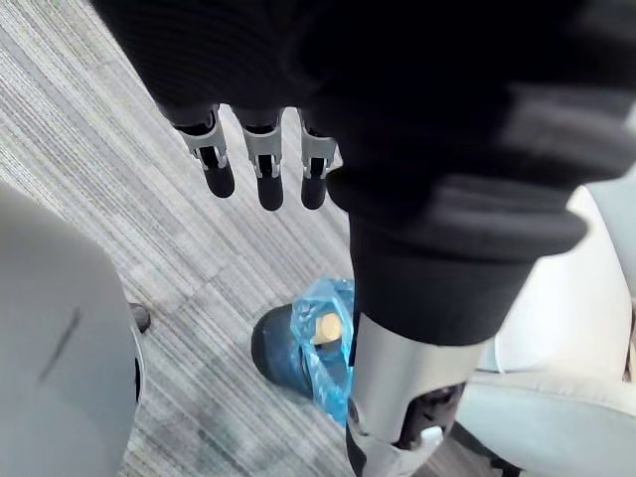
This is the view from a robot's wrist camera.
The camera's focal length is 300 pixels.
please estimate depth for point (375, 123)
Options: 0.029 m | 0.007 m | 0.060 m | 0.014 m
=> 0.060 m
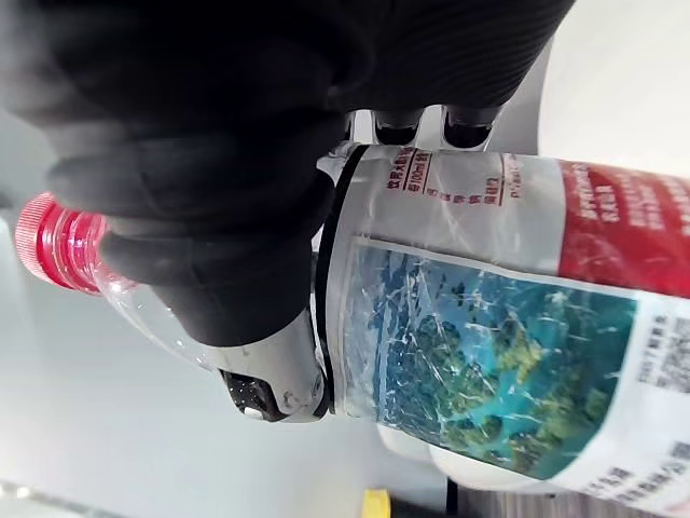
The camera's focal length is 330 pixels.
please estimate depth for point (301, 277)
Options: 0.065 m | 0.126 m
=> 0.065 m
